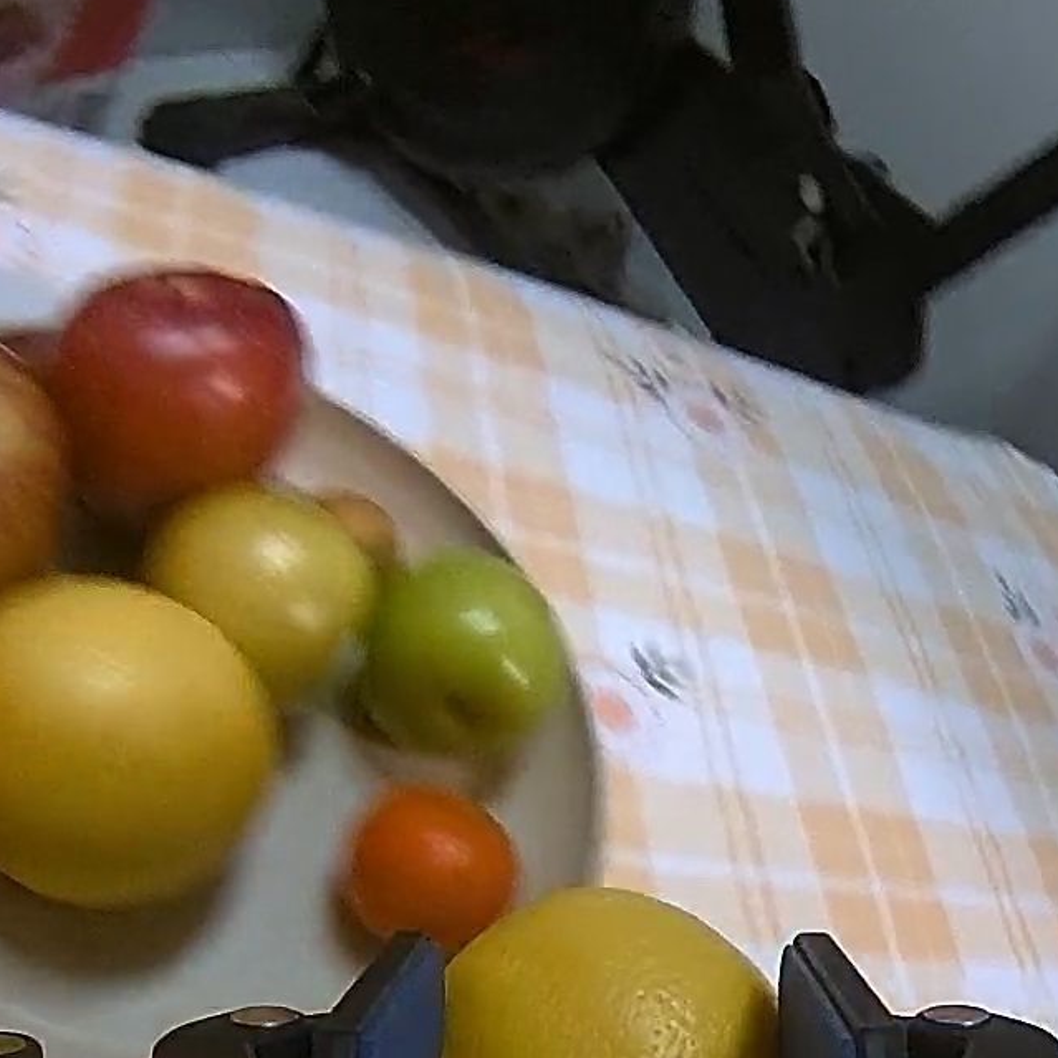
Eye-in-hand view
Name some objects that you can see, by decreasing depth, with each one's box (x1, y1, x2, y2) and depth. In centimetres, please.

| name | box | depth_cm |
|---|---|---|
| green apple | [358, 550, 568, 758] | 25.9 |
| green apple | [142, 483, 378, 707] | 23.6 |
| red apple | [46, 268, 306, 523] | 23.5 |

